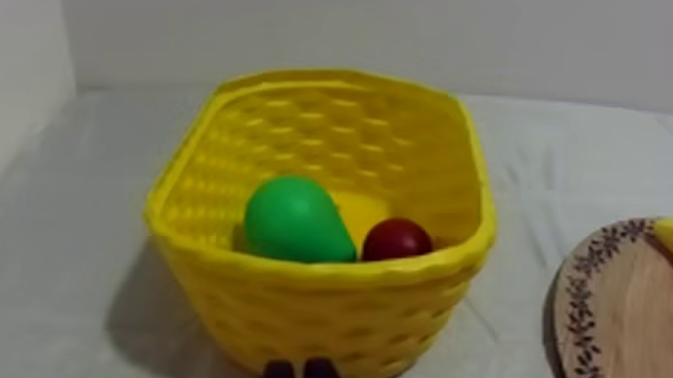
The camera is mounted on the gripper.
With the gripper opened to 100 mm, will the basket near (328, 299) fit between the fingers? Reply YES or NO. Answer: NO.
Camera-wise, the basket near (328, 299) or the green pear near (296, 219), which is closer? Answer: The basket.
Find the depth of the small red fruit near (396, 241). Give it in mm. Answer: 334 mm.
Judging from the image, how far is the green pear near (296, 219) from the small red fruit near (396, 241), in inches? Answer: 2.4 in.
